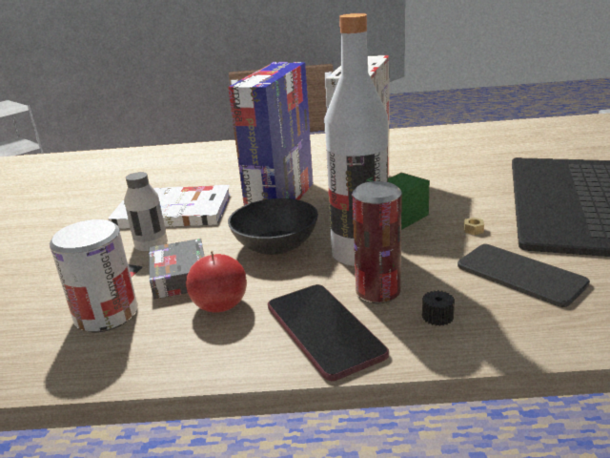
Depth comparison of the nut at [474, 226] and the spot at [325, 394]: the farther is the nut at [474, 226].
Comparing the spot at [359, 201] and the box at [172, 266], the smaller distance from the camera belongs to the spot at [359, 201].
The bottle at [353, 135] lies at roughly 0.652 metres from the camera.
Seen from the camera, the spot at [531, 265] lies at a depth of 0.687 metres.
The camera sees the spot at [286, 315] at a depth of 0.631 metres.
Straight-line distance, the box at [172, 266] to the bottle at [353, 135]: 0.275 metres.
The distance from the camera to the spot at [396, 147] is 1.127 metres.
